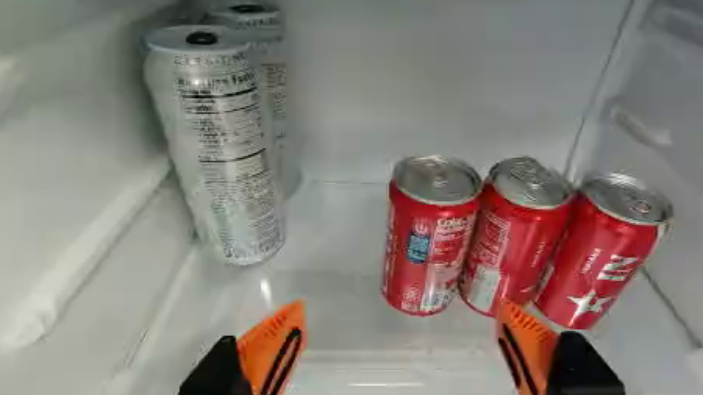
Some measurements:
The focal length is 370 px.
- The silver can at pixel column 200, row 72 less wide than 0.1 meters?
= yes
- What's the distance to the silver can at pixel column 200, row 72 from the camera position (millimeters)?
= 202
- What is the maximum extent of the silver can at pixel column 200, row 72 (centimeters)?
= 16.1
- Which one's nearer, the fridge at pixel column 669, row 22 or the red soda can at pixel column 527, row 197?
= red soda can
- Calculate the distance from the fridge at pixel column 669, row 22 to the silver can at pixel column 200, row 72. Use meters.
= 0.356
